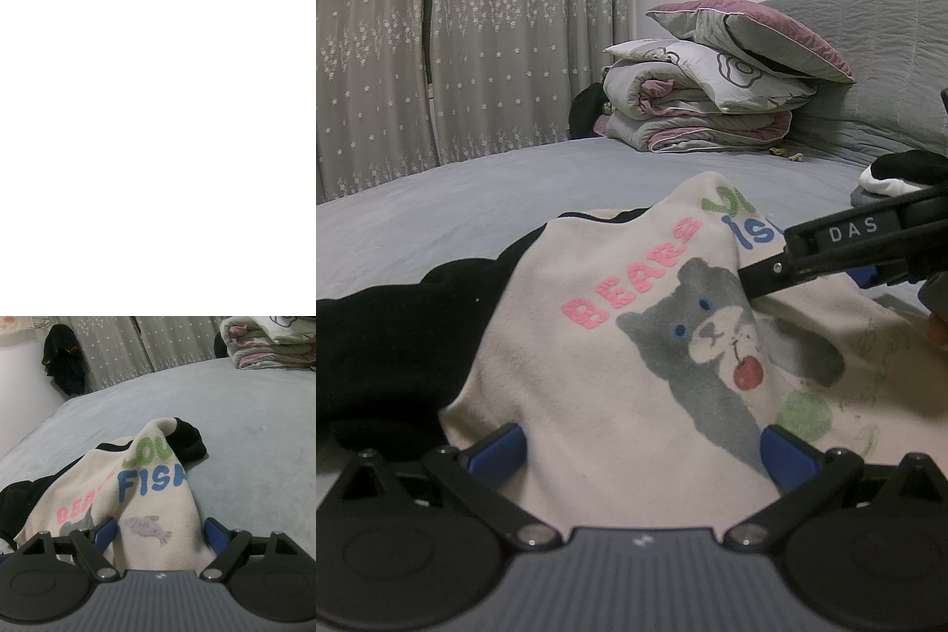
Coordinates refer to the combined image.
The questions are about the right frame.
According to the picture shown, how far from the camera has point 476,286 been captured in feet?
0.565

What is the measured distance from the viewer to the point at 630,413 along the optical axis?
0.145 metres

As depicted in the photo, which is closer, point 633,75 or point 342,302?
point 342,302

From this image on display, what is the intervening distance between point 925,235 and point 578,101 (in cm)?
195.2

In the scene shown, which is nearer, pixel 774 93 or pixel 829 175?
pixel 829 175

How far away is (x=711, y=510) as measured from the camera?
4.32 inches

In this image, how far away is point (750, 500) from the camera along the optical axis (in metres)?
0.111

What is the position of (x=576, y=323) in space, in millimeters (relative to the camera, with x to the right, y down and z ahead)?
(-29, 3, 185)

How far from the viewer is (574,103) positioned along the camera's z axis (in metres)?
1.690

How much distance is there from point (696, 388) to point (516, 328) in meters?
0.086

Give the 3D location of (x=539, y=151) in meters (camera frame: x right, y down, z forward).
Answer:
(-0.307, -0.548, 1.087)

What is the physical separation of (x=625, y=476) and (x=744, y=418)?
2.11 inches

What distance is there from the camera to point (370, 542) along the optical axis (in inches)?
1.71

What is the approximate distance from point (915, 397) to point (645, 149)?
2.962 ft

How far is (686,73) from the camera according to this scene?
31.54 inches

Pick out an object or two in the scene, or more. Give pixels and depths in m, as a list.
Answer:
- cream sweatshirt [598, 369]: 0.162 m

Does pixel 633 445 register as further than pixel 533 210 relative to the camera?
No

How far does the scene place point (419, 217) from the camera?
482 millimetres
